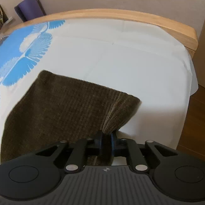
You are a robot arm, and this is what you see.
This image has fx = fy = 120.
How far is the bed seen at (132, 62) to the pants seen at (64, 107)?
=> ~0.154 m
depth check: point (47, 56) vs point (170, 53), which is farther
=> point (47, 56)
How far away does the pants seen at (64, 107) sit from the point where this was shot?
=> ~0.199 m
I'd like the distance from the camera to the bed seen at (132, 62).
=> ~0.221 m
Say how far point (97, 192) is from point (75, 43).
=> ~0.340 m
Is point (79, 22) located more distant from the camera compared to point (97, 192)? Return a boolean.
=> true
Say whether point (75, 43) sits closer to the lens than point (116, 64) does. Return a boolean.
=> false
